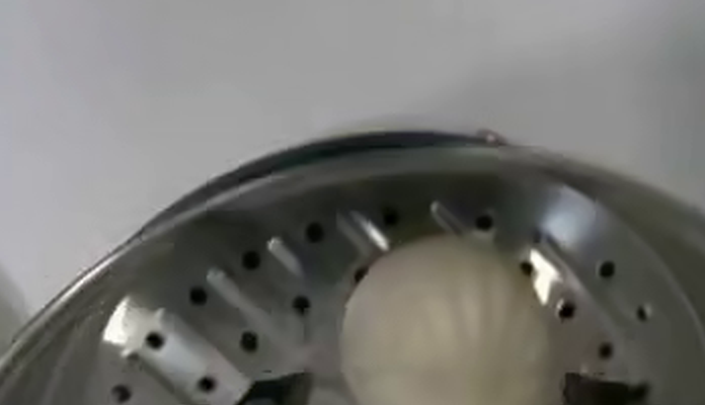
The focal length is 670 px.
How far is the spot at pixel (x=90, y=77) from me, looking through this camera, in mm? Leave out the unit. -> 375
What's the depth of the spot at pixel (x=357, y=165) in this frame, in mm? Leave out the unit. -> 186
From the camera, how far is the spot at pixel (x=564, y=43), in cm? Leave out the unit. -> 39.3
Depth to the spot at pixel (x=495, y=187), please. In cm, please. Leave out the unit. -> 24.2
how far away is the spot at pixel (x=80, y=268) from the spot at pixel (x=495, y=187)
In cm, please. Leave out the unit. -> 25.4
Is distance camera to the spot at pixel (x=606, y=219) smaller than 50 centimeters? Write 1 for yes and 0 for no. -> 1
